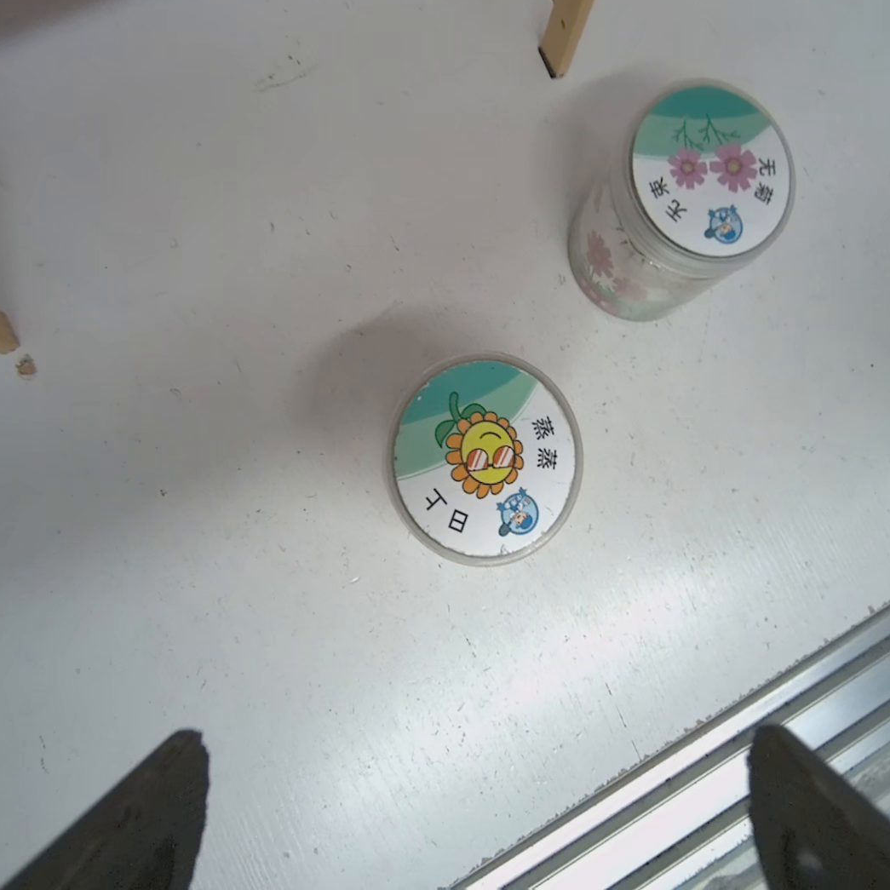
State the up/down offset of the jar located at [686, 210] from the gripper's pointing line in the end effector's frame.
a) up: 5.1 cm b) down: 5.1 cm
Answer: a)
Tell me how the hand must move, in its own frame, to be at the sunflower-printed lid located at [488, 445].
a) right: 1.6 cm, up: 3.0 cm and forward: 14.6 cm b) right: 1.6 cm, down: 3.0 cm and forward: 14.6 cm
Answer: b)
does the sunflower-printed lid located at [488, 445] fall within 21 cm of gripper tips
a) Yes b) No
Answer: a)
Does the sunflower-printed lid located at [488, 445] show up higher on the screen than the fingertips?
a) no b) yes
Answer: b)
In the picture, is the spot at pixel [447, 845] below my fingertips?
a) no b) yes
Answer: b)
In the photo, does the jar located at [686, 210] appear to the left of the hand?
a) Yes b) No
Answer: b)
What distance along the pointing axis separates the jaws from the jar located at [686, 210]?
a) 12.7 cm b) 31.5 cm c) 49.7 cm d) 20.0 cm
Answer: d)
